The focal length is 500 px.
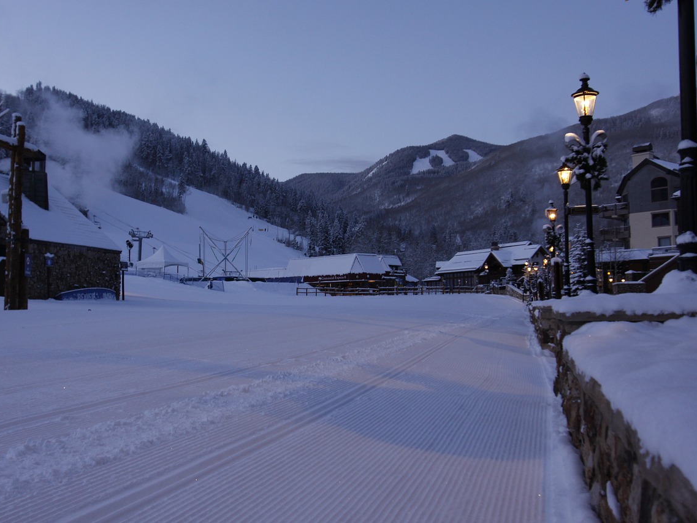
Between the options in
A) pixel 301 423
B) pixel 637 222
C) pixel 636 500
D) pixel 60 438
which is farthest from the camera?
pixel 637 222

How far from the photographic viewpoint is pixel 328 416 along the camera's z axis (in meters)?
5.02

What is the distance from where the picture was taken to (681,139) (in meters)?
5.58

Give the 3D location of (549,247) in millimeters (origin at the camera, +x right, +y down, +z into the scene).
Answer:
(12614, -884, 31507)

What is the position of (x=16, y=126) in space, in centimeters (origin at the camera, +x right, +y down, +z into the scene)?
(-1216, -494, 1828)

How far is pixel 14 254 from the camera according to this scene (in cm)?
1691

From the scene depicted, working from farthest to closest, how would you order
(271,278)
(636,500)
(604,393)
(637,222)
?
(271,278) → (637,222) → (604,393) → (636,500)

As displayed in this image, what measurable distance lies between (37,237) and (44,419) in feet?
81.7

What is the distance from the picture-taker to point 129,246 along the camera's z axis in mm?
58174

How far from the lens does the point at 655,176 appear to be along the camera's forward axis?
36435 mm

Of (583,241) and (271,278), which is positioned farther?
(271,278)

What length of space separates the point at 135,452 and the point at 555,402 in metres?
4.91

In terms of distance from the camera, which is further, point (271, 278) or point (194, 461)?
point (271, 278)

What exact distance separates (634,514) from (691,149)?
4.77m

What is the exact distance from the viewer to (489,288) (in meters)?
62.1

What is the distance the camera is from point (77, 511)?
286cm

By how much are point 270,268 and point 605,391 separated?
77.3m

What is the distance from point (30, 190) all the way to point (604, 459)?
32863 millimetres

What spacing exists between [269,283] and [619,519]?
187ft

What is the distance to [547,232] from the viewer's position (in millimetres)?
29157

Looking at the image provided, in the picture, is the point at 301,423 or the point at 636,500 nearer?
the point at 636,500

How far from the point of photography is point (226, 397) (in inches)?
215

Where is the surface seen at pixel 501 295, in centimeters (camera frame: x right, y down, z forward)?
(1532, 345, 5037)
